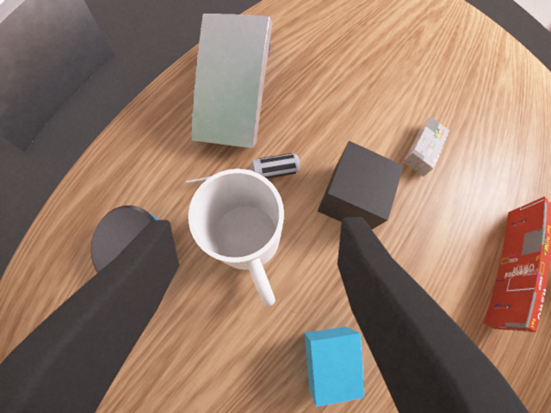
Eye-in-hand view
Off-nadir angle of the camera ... 16 deg
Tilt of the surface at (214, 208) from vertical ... 0 deg
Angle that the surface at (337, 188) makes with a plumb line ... 90 deg
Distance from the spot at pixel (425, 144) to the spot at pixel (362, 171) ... 11.7 cm
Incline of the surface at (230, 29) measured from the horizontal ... 42 deg
